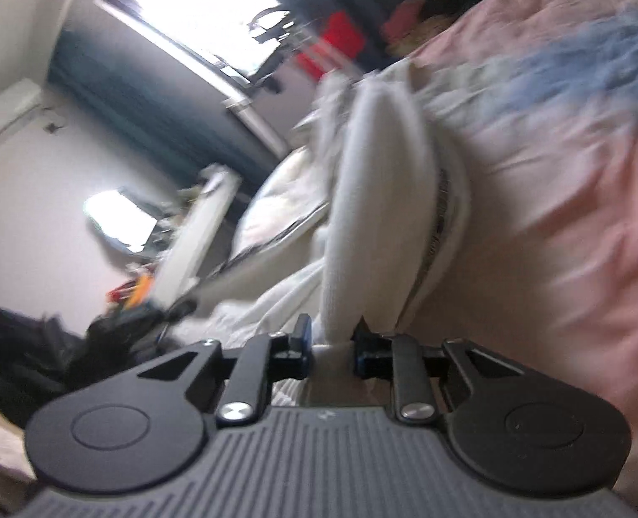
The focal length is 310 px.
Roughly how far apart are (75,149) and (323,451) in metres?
2.167

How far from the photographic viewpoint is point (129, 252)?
1.443 m

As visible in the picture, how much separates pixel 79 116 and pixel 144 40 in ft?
2.263

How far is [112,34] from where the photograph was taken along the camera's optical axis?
124.5 cm

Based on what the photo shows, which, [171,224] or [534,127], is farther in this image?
[171,224]

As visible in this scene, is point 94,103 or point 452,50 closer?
point 452,50

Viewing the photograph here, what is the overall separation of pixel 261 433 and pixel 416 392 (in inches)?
1.39

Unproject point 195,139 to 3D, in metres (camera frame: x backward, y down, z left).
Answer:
(-1.772, -0.758, 0.794)

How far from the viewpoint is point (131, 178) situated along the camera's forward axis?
1.645m

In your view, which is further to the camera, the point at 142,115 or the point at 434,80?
the point at 142,115

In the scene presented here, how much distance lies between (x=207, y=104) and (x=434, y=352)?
1.973 meters

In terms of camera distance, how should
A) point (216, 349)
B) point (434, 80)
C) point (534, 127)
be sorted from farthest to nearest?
1. point (434, 80)
2. point (534, 127)
3. point (216, 349)

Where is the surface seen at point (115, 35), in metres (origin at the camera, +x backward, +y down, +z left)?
(-1.252, -1.399, 1.311)

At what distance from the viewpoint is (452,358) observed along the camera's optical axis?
7.8cm

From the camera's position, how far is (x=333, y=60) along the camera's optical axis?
104.1cm

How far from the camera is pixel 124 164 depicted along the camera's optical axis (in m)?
1.642

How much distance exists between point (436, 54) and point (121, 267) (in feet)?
5.386

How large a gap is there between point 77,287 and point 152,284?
0.480 m

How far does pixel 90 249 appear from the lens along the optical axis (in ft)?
4.317

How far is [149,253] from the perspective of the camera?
146.2cm

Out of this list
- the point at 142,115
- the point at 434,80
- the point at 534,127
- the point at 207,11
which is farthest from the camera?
the point at 142,115

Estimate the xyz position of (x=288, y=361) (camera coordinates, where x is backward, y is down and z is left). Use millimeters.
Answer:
(-93, 32, 10)

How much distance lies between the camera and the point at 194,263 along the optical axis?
138.8 centimetres
